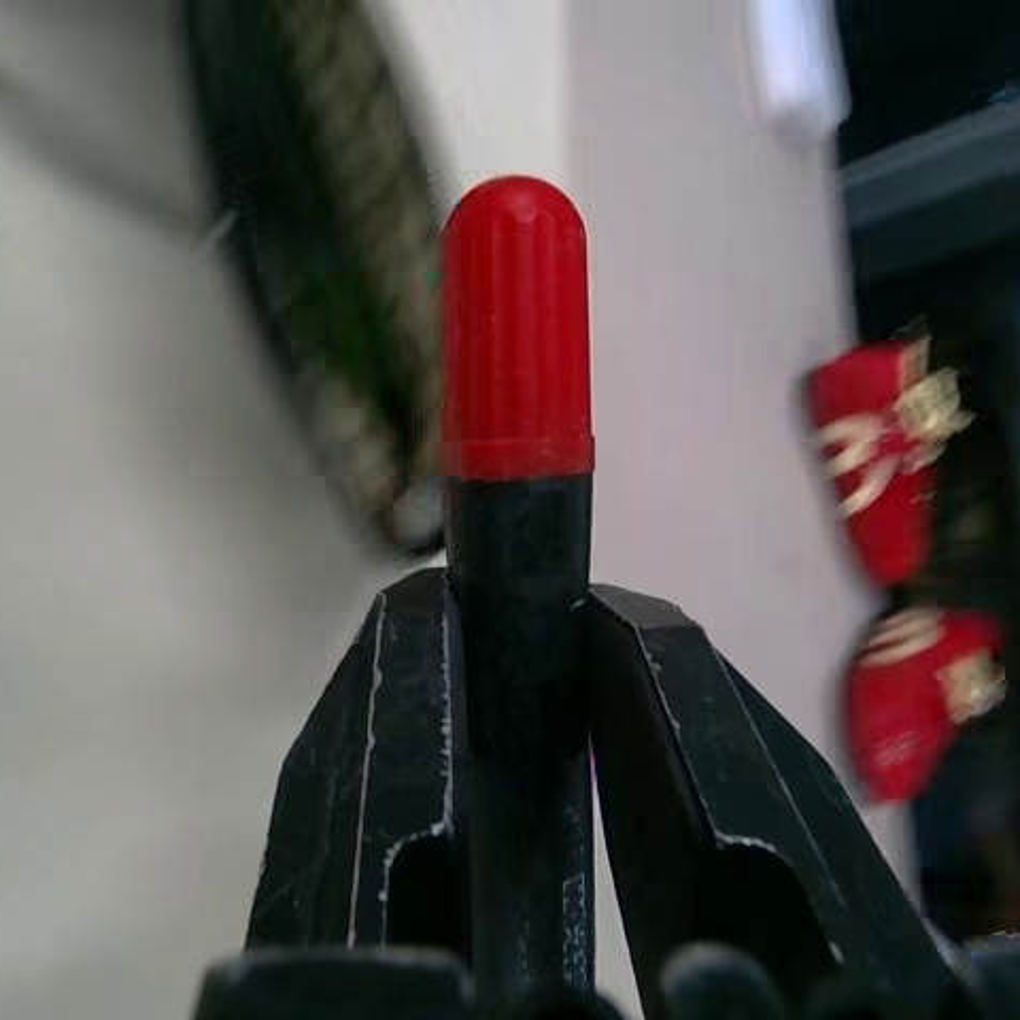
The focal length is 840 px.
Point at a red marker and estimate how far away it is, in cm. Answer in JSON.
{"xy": [517, 343], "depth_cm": 8.8}
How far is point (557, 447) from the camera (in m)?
0.090
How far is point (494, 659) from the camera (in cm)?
9.1
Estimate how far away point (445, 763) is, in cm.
6.4
